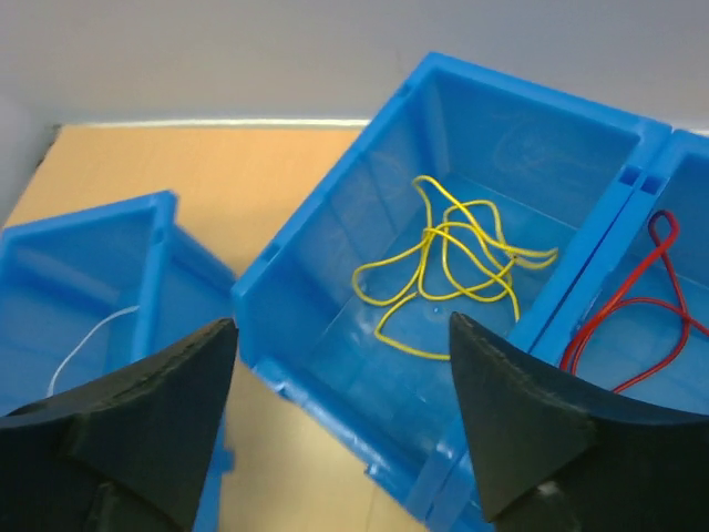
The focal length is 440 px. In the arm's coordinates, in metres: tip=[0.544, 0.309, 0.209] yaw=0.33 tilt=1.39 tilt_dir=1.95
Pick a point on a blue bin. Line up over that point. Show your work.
Blue bin: at (74, 268)
Spot straight below the gripper: (420, 418)
Error right in the image ≈ -0.269 m
Error up in the image ≈ 0.124 m
Image right, in the arm's axes = (cos(yaw), sin(yaw)) = (cos(0.33), sin(0.33)) = (0.946, 0.324)
Image up, in the arm's axes = (-sin(yaw), cos(yaw)) = (-0.324, 0.946)
Move = error right · image right + error up · image up = -0.269 · (0.946, 0.324) + 0.124 · (-0.324, 0.946) = (-0.295, 0.030) m
Goal = tip + move = (0.544, 0.309) + (-0.295, 0.030) = (0.249, 0.339) m
Distance to move = √((-0.295)² + 0.030²) = 0.297 m
Lined up already (within 0.02 m)? 0.297 ≥ 0.02, so no
